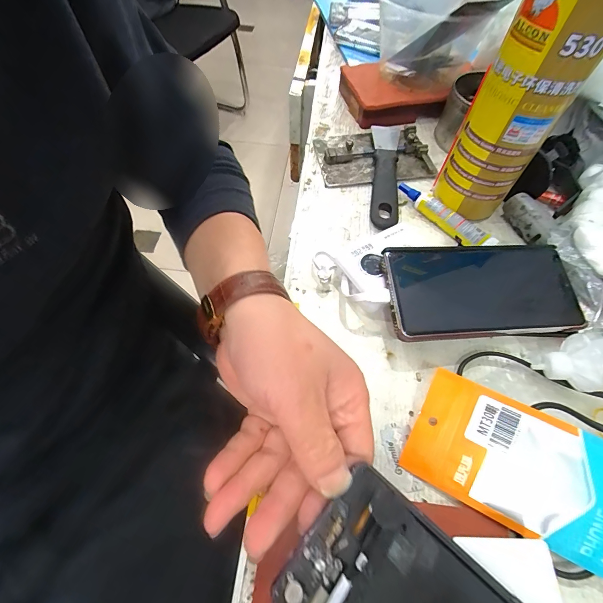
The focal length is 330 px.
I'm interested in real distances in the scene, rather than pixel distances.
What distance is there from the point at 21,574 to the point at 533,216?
526 mm

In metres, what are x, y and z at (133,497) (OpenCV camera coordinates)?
(-0.148, 0.173, 0.291)

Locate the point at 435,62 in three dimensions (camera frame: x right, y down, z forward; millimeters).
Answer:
(180, -320, 442)

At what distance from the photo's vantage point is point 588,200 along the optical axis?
0.963ft

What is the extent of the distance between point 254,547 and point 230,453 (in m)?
0.05

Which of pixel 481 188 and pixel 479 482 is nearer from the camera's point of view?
pixel 479 482

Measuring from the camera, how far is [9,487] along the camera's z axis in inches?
10.56

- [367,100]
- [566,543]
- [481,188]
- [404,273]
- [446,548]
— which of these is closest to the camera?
[446,548]

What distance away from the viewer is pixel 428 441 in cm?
21.8

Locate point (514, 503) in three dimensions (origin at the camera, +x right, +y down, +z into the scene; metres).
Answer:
(0.127, 0.120, 0.196)

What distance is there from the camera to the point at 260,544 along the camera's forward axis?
16.1 centimetres

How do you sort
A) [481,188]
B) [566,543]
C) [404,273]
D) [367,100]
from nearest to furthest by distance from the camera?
[566,543], [404,273], [481,188], [367,100]

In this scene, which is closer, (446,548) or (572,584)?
(446,548)

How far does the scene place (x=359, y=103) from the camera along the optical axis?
421mm

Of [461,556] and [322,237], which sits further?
[322,237]

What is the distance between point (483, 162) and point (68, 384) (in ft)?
1.31

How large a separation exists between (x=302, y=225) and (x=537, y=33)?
0.21 metres

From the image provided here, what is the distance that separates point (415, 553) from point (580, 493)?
11.2 centimetres

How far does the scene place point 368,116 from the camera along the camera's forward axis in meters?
0.41

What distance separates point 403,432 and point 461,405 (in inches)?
1.74

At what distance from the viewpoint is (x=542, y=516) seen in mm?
191

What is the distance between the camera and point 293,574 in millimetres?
150

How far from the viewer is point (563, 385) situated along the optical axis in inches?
9.76
